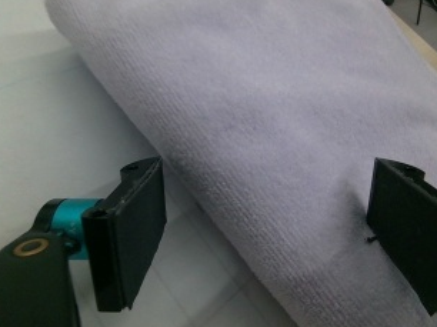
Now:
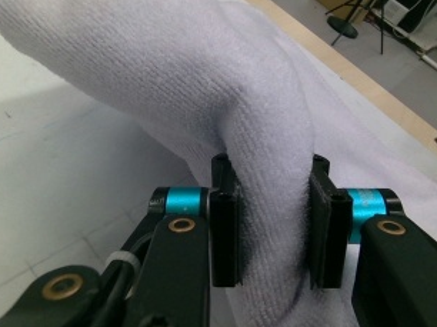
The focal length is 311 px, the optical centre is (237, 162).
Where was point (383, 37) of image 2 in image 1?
[421, 6]
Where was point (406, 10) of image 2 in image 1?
out of view
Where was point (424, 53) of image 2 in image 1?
out of view
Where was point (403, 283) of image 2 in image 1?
on the gripper
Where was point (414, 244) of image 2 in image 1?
on the gripper
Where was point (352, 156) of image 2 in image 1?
out of view
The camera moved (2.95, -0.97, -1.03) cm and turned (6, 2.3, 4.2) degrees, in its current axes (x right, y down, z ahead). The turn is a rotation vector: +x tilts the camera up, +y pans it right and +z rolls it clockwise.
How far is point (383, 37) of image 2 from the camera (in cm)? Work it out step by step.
In image 1: (421, 6)
Lens distortion: small
With the camera's turn undone = (421, 6) rotated by (-6, -2.3, -4.2) degrees = (387, 36)
Parallax in x = 387 - 383 = 4 px, too small to triangulate
Depth by eye ≈ 265.1 cm
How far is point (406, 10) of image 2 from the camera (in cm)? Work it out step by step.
In image 1: out of view, so can't triangulate
Depth by eye ≈ 266.3 cm
